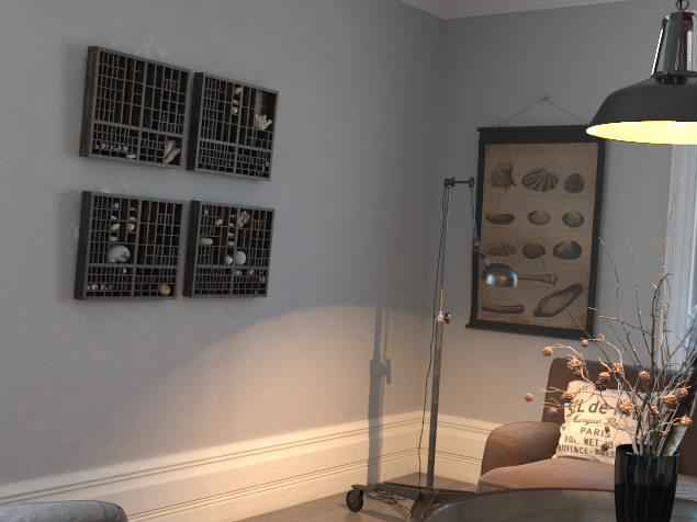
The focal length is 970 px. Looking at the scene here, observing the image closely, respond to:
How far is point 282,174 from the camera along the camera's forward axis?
15.3 ft

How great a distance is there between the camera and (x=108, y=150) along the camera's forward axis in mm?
3812

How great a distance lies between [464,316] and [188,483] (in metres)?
1.99

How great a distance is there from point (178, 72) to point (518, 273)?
7.28 feet

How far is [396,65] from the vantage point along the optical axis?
5.35m

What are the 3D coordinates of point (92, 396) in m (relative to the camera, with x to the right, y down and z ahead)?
(-1.00, 0.53, 3.87)

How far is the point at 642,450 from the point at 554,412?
0.27 m

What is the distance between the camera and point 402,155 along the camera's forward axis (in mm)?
5437

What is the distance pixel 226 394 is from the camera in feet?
14.6

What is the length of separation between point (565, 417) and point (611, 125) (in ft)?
6.01

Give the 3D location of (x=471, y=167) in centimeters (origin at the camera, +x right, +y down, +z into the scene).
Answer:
(70, -54, 555)

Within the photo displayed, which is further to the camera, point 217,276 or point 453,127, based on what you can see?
point 453,127

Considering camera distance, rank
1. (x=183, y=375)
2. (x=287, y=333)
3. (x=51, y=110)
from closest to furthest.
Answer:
(x=51, y=110) → (x=183, y=375) → (x=287, y=333)

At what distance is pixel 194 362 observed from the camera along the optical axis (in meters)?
4.29

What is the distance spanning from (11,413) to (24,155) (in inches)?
37.0

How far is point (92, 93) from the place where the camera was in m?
3.72

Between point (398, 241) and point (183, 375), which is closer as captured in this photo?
point (183, 375)

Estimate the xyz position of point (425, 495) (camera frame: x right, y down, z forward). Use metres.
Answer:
(0.35, 1.06, 4.36)

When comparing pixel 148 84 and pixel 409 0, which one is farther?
pixel 409 0

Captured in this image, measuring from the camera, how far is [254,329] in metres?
4.57

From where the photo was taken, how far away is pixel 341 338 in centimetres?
510

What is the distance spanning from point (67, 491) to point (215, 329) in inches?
38.0

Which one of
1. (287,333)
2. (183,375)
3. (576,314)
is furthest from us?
(576,314)
